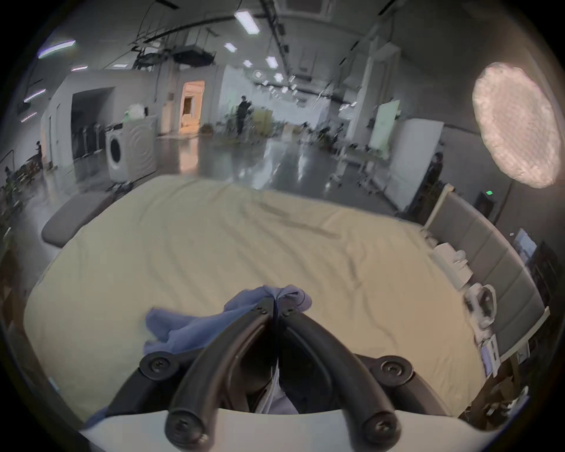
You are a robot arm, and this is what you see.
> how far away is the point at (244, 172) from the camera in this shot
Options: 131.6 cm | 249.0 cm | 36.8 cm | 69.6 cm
249.0 cm
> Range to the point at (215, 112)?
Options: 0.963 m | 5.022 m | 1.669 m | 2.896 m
5.022 m
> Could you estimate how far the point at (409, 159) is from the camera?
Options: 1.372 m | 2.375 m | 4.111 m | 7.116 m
2.375 m
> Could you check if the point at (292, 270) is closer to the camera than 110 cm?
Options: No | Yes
Yes
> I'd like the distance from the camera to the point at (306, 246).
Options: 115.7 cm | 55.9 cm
55.9 cm
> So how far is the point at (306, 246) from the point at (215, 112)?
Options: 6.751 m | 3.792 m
6.751 m
